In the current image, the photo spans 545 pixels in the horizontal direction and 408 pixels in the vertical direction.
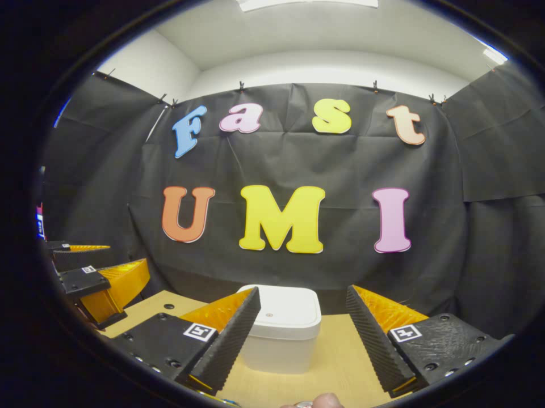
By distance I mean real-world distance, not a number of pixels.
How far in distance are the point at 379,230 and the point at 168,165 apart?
1.111 metres

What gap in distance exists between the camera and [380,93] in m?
0.711

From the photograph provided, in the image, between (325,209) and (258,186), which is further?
(258,186)

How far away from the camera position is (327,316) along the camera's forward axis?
623 millimetres

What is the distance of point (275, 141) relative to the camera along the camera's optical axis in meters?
0.792

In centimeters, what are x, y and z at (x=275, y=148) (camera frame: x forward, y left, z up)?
(78.5, -0.4, 28.2)

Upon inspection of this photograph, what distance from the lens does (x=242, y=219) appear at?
74.5 cm

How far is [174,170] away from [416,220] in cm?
120.4

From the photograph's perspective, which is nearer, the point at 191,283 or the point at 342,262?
the point at 342,262

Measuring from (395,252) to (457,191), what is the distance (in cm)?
47.8

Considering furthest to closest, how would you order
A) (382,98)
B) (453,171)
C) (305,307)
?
1. (382,98)
2. (453,171)
3. (305,307)

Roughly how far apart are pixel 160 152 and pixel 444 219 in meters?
1.543

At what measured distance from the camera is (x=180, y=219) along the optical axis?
2.615 ft

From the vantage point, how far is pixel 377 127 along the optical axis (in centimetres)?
68.7

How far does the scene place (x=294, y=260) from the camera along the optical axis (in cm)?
67.6

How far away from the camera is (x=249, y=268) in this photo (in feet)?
2.293

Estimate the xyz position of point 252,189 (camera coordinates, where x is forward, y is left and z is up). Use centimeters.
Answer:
(75.8, 8.6, 6.9)

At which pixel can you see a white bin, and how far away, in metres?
(281, 332), 0.249 metres
